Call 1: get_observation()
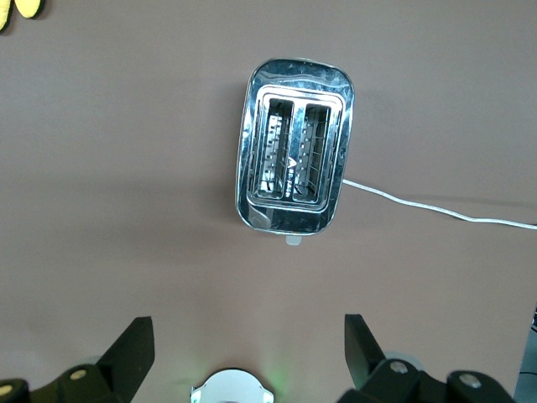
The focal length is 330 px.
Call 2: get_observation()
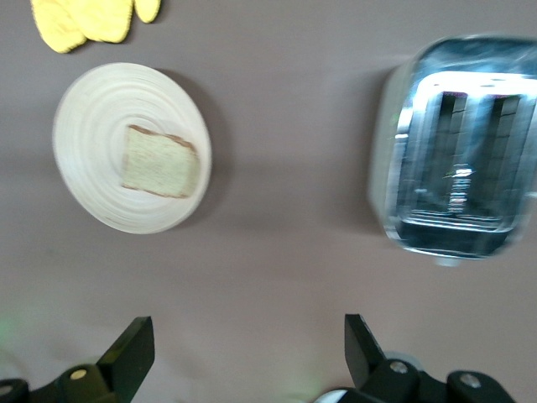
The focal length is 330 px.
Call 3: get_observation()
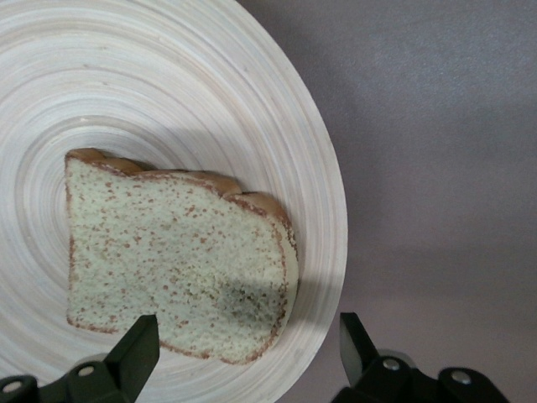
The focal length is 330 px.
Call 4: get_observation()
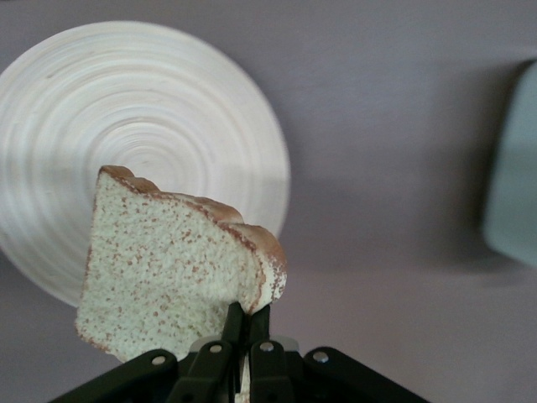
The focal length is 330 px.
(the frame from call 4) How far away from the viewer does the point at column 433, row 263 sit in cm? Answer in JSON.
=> {"result_cm": 44.5}
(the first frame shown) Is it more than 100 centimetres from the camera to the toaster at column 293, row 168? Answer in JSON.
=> {"result": false}
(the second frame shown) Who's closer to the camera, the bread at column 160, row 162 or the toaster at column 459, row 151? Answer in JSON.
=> {"result": "toaster"}
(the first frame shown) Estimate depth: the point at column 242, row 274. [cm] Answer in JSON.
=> {"result_cm": 69.1}
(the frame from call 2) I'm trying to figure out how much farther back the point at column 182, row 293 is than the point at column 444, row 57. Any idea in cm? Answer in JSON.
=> {"result_cm": 34.2}
